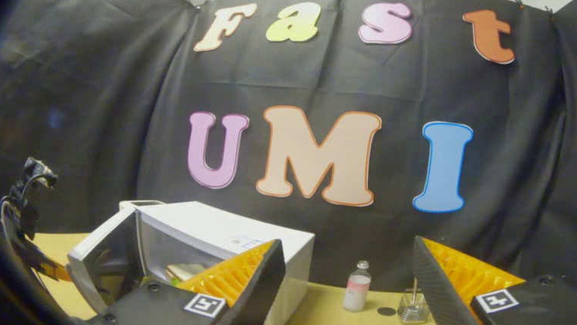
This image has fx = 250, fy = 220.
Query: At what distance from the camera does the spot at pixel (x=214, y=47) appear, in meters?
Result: 0.908 meters
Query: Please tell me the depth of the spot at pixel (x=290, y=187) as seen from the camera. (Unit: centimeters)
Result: 76.7 centimeters
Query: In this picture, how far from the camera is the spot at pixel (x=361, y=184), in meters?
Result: 0.687 meters
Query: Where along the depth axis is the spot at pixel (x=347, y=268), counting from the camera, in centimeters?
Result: 70.3 centimeters
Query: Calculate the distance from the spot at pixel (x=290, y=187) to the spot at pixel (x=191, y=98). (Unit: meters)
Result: 0.581 meters
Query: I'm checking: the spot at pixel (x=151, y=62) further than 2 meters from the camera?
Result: No
